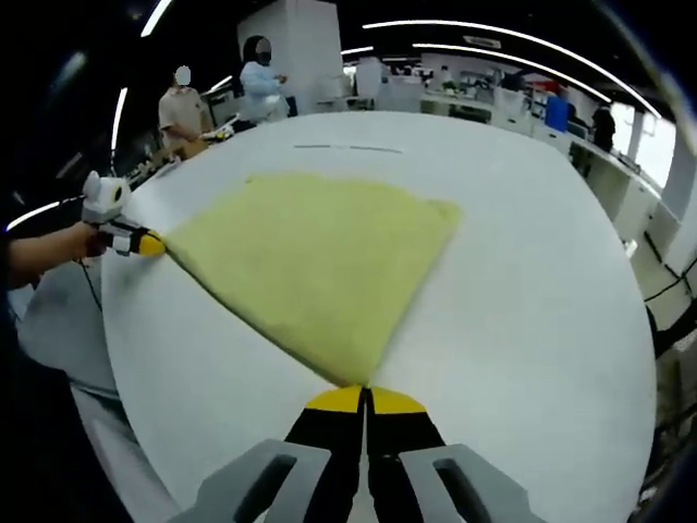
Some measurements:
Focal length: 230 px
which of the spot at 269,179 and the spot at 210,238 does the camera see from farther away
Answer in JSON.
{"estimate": "spot at 269,179"}
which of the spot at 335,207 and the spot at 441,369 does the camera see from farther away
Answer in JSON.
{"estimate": "spot at 335,207"}
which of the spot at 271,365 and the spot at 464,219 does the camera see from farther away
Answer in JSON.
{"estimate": "spot at 464,219"}
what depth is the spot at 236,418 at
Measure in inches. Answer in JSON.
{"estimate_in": 4}
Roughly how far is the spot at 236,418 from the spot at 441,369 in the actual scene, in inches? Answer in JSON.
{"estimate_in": 5}
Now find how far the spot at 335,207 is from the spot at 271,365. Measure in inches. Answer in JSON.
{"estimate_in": 7}
